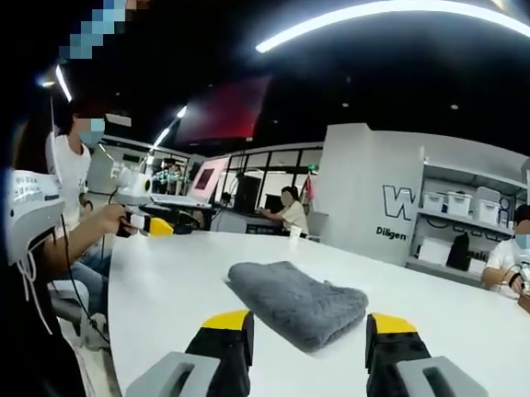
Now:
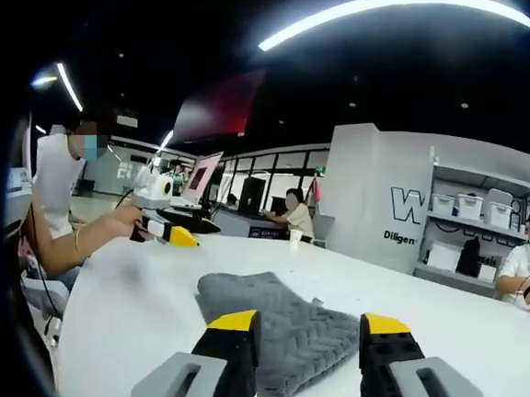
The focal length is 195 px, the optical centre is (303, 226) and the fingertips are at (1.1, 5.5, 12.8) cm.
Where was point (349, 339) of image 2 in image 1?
[358, 306]
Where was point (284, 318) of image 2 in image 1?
[306, 293]
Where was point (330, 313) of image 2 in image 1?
[341, 289]
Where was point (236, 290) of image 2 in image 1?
[262, 276]
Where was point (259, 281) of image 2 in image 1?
[279, 268]
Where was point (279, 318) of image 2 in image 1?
[302, 293]
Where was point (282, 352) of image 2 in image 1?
[313, 313]
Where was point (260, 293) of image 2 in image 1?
[282, 277]
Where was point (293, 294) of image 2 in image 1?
[308, 277]
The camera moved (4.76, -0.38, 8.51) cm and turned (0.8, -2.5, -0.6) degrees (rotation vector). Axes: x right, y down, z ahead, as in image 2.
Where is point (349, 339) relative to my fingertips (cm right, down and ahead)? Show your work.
Same point in image 1: (358, 306)
Lens distortion: too large to triangulate
Depth ≈ 22.0 cm
Right of the camera ≈ 6.0 cm
Down from the camera ≈ 15.0 cm
Offset = (right, down, depth) - fingertips = (6.0, 15.0, 22.0) - (1.1, 5.5, 12.8) = (4.9, 9.5, 9.2) cm
Would the fingertips close on that exact spot? no
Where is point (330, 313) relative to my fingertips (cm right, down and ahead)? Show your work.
Same point in image 1: (341, 289)
Lens distortion: too large to triangulate
Depth ≈ 27.6 cm
Right of the camera ≈ 4.2 cm
Down from the camera ≈ 13.5 cm
Offset = (right, down, depth) - fingertips = (4.2, 13.5, 27.6) - (1.1, 5.5, 12.8) = (3.1, 8.0, 14.8) cm
Would the fingertips close on that exact spot? no
